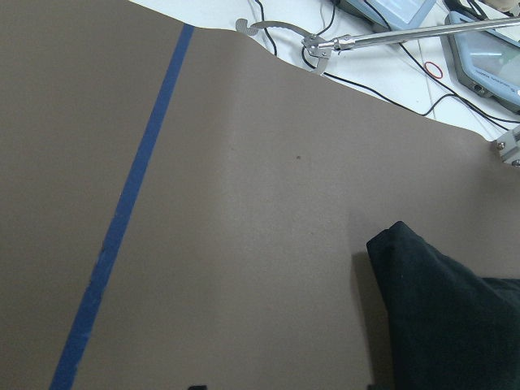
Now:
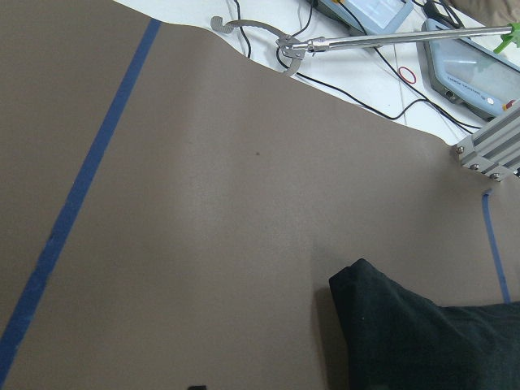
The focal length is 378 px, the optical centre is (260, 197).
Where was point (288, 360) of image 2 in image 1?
[345, 371]
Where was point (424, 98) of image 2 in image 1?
[452, 93]
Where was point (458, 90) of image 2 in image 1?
[487, 83]
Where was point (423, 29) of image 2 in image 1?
[447, 23]
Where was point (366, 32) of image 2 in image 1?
[390, 28]
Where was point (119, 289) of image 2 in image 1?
[172, 302]
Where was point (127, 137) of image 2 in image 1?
[169, 146]
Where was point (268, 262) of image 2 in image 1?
[317, 269]
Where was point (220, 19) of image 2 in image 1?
[245, 21]
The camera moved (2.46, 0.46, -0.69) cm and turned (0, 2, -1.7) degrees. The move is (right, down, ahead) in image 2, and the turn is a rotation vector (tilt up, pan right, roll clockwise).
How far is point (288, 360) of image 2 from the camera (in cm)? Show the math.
Same point in image 1: (345, 371)
Lens distortion: small
Without the rotation = (345, 371) rotated by (0, -2, 1.7) degrees = (326, 372)
Shift in x = 326 - 288 = 38 px
Pixels from centre = 326 - 260 = 66 px
Depth = (focal length * move right - pixels from centre * move ahead) / shift = (378 * 2.46 - 66 * (-0.69)) / 38 = (929.88 - (-45.54)) / 38 = 975.42 / 38 = 25.7 cm
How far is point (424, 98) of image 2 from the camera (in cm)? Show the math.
Same point in image 1: (452, 93)
Lens distortion: small
Without the rotation = (452, 93) rotated by (0, -2, 1.7) degrees = (439, 100)
Shift in x = 439 - 424 = 15 px
Pixels from centre = 439 - 260 = 179 px
Depth = (focal length * move right - pixels from centre * move ahead) / shift = (378 * 2.46 - 179 * (-0.69)) / 15 = (929.88 - (-123.51)) / 15 = 1053.39 / 15 = 70.2 cm
